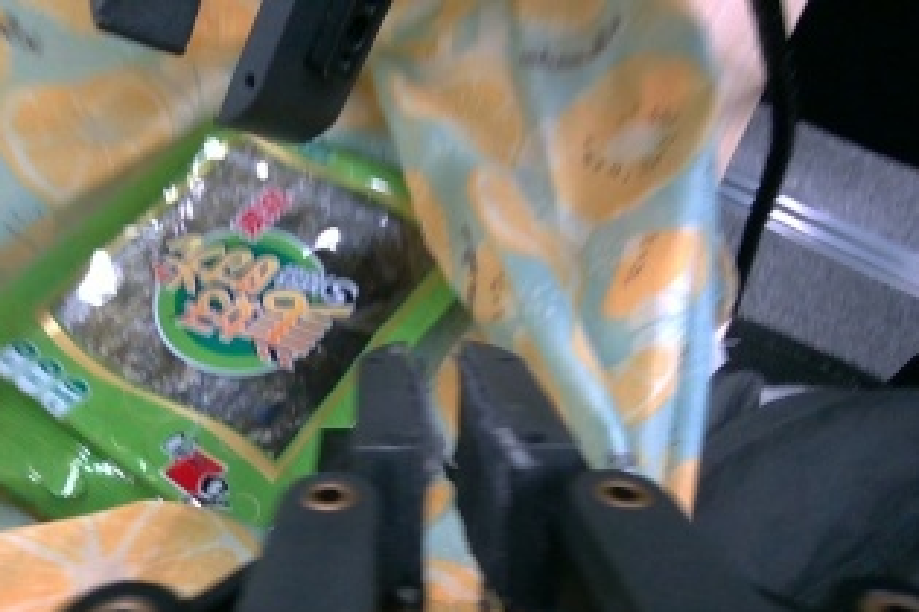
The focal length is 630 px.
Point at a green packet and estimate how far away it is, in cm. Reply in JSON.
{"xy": [141, 377], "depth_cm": 16.4}
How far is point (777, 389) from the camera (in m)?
0.31
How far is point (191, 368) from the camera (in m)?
0.17
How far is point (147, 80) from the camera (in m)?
0.18
